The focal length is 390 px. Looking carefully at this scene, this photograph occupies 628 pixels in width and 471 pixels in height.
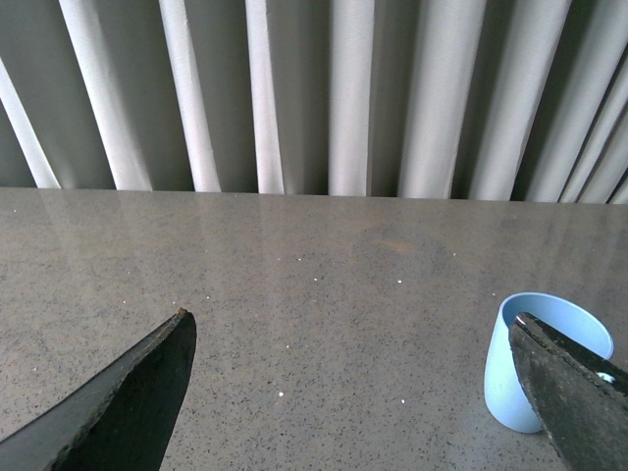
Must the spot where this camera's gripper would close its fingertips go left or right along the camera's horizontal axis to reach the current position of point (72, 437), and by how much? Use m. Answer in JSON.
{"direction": "left", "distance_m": 0.046}

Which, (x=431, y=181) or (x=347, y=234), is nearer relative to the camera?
(x=347, y=234)

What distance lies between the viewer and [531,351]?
0.091 metres

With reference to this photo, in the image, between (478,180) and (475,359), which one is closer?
(475,359)

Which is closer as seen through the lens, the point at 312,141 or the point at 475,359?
the point at 475,359

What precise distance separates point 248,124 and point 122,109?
20.5 cm

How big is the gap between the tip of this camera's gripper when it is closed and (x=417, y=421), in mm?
288

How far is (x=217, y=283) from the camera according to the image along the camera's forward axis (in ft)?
1.643

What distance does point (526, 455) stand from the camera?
1.039 feet

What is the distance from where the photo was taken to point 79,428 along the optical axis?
6.1 cm

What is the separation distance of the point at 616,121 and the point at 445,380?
53.7cm

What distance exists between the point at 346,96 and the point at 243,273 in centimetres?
32.4

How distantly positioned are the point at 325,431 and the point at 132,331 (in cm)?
23.8

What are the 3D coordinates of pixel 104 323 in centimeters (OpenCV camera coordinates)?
(-23.6, 9.3, 43.8)

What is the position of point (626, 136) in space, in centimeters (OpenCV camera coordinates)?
(50.9, -16.9, 63.1)

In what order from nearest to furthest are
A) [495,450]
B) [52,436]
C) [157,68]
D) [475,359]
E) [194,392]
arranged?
[52,436] < [495,450] < [194,392] < [475,359] < [157,68]

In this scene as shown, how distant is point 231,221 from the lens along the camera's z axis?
2.098ft

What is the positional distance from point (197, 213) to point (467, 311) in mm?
447

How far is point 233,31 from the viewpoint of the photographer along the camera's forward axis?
593mm

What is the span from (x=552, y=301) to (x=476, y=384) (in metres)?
0.110

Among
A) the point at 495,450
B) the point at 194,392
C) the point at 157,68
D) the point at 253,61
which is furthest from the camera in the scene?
the point at 157,68

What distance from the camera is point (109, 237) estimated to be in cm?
59.3

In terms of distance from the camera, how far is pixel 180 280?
50.6 centimetres

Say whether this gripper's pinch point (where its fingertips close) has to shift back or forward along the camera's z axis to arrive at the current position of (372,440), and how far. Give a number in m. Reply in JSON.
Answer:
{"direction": "forward", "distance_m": 0.225}

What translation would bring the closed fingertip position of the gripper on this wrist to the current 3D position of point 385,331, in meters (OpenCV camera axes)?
(0.070, 0.078, 0.331)

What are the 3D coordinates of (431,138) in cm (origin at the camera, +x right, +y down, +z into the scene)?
(19.6, -17.0, 65.0)

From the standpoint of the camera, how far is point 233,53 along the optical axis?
61.0 centimetres
